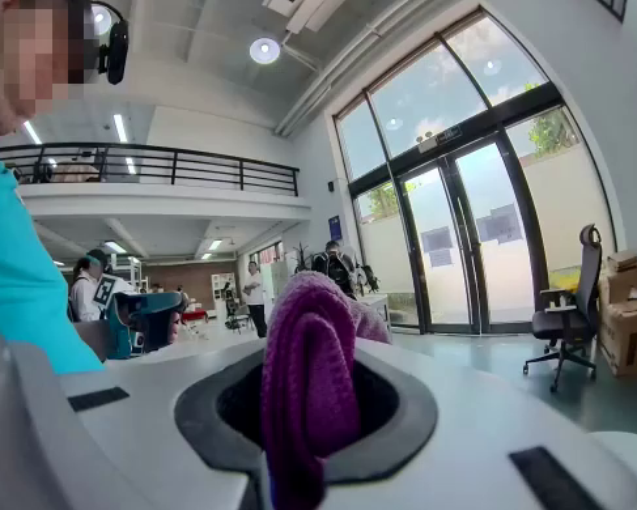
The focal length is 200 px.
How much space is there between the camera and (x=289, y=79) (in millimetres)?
3588

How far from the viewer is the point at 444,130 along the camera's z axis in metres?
2.277

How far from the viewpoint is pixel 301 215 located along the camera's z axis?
4.176 m

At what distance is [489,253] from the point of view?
2051mm

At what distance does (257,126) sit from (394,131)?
10.504 ft

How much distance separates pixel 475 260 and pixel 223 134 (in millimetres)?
5033

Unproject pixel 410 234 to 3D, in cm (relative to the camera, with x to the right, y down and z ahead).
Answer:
(141.7, -29.8, 289.5)

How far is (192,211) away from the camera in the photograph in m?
2.766

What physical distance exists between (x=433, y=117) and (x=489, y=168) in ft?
3.851

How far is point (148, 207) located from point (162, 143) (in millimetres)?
1464

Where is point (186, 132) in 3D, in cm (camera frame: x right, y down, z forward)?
(-261.5, -238.8, 300.5)

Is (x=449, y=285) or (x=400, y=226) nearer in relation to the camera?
(x=449, y=285)

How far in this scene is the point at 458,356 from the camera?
6.202 ft

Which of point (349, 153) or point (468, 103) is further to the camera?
point (349, 153)

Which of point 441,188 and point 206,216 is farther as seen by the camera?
point 206,216

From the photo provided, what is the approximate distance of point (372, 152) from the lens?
3318mm

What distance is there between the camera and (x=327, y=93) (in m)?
3.419
